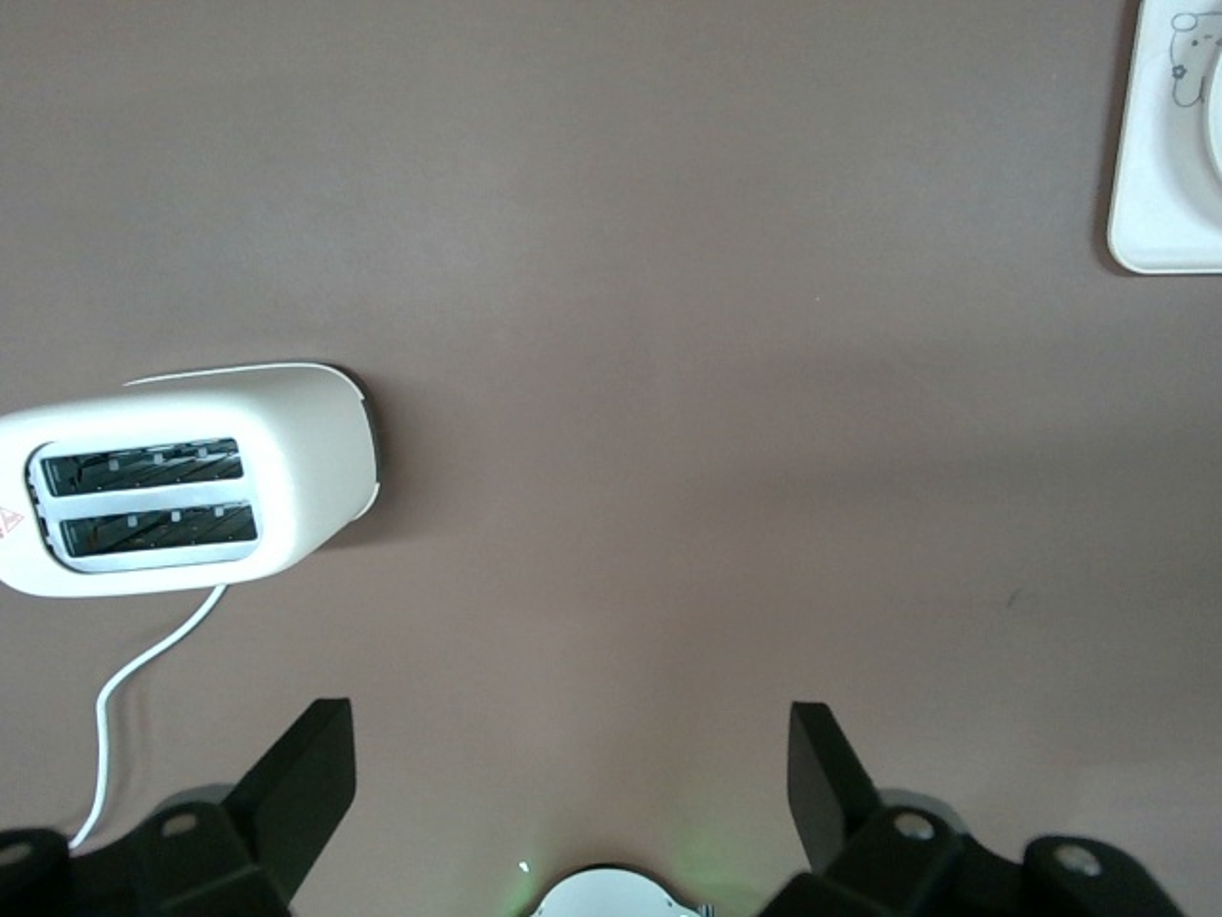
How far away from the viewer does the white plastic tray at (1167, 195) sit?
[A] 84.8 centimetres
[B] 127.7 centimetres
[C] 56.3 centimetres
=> [C] 56.3 centimetres
